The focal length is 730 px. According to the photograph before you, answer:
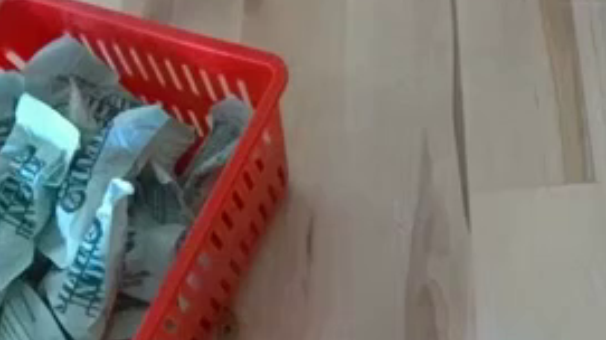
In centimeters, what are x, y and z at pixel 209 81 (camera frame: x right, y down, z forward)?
(-2.9, -2.7, 24.1)

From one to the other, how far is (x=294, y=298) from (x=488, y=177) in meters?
0.078

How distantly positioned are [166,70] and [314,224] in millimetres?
70

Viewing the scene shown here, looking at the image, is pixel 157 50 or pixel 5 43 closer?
pixel 157 50

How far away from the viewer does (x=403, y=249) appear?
0.242 metres

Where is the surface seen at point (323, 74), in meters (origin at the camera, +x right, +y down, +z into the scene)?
(0.009, -0.036, 0.284)

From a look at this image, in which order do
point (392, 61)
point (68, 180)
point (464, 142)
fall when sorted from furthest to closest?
point (392, 61) → point (464, 142) → point (68, 180)

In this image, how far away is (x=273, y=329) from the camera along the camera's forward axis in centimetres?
24.1

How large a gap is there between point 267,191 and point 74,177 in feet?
0.191

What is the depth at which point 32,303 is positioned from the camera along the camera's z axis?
0.751 feet

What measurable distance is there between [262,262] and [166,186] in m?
0.043

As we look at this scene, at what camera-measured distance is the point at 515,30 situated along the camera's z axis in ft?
0.890

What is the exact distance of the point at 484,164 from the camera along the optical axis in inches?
9.78

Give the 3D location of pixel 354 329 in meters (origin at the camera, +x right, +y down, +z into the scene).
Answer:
(0.017, 0.052, 0.233)

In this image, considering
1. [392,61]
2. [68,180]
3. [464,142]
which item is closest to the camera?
[68,180]

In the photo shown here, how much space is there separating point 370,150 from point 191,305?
89 mm

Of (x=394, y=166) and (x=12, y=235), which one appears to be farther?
(x=394, y=166)

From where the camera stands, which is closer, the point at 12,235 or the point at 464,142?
the point at 12,235

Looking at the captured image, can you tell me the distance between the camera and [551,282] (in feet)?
0.731

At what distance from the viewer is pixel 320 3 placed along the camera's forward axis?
0.301m

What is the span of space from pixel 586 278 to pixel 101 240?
0.483 ft

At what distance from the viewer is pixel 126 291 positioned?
227 millimetres

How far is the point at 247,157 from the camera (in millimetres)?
215
